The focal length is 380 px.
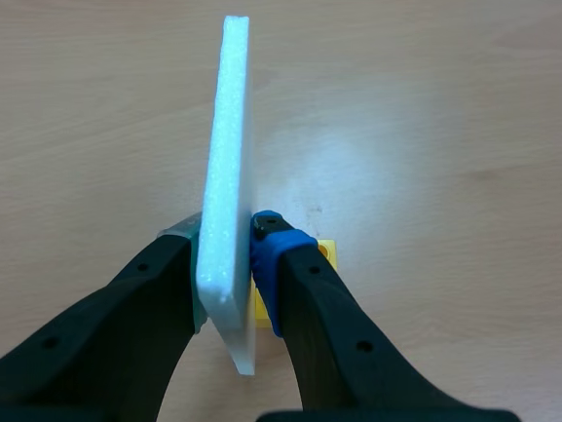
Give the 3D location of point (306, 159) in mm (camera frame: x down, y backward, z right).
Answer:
(-28, -208, 14)

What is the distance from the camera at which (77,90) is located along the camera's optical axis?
225 millimetres

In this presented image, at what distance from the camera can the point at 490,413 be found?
4.6 centimetres

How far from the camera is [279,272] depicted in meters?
0.101

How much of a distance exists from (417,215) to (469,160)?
0.047 meters

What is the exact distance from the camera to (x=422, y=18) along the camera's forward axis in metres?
0.251

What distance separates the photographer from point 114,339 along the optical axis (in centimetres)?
7.2

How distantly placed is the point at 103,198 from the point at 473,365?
0.196 meters

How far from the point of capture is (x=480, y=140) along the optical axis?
21.4cm

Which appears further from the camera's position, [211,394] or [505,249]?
[505,249]

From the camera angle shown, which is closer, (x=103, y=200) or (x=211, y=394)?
(x=211, y=394)

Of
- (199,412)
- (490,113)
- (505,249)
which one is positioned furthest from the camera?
(490,113)

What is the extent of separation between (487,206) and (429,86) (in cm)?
8.1

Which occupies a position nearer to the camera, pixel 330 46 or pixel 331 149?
pixel 331 149

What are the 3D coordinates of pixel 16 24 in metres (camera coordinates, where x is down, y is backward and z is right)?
(-0.122, -0.245, -0.173)

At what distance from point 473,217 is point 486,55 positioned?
11.5 cm

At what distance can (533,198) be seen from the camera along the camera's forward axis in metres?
0.200

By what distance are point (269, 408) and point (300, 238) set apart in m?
0.097

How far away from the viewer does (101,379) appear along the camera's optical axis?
0.223 feet

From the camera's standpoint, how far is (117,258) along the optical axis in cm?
18.4

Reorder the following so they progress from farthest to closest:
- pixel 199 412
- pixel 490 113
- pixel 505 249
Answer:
pixel 490 113, pixel 505 249, pixel 199 412

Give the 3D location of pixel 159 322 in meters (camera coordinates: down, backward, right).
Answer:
(0.026, -0.089, -0.029)

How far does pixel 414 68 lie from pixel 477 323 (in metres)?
0.151
